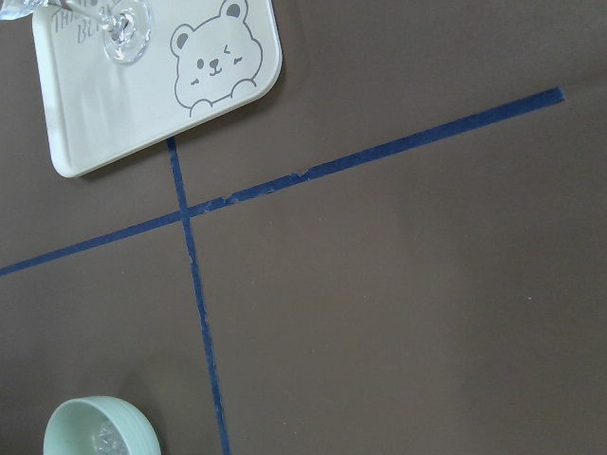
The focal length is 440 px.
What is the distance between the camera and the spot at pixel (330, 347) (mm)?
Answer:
Approx. 353 millimeters.
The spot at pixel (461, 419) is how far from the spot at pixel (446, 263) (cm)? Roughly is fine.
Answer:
Approx. 11 centimeters.
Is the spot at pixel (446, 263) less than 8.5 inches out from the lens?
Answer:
No.
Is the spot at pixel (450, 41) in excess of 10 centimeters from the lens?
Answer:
Yes.
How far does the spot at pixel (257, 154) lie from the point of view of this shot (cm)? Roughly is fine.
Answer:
Approx. 38 centimeters.
